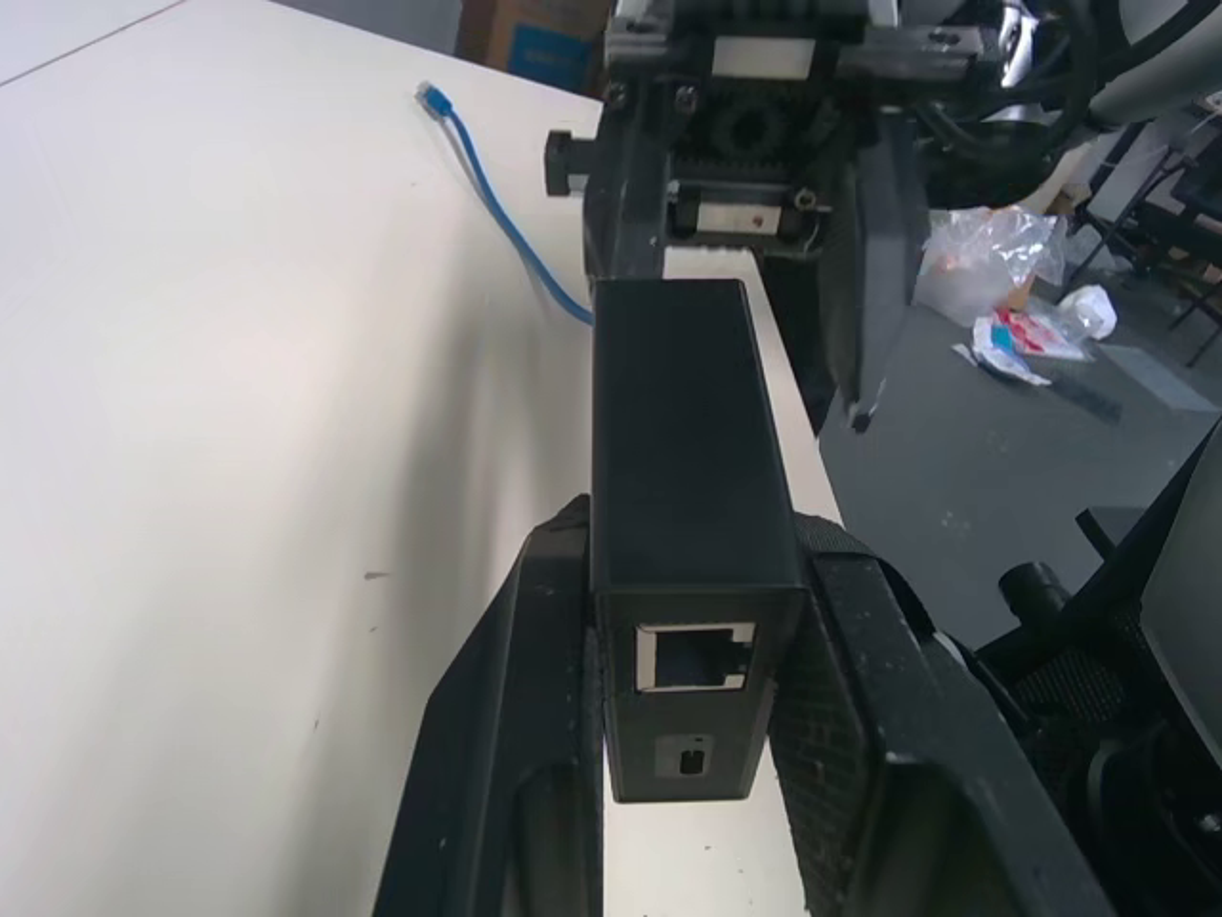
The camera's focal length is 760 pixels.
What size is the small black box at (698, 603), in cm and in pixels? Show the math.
True span ≈ 6.4 cm
Endpoints: (698, 281), (698, 797)
Span in pixels = 797 − 281 = 516 px
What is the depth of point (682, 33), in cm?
14.3
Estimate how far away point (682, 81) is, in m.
0.149
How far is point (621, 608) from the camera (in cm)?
6.8
